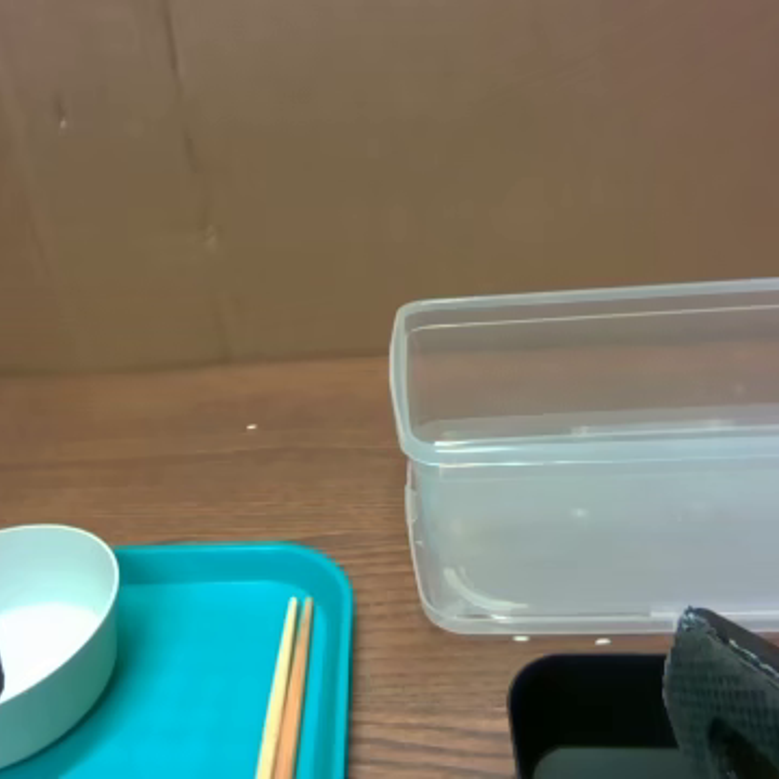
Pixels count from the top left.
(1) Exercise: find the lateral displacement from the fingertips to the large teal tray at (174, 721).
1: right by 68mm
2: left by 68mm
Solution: 2
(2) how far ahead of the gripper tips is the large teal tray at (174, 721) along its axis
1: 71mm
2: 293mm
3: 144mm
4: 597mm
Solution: 3
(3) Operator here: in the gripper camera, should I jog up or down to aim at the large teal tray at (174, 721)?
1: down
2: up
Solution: 1
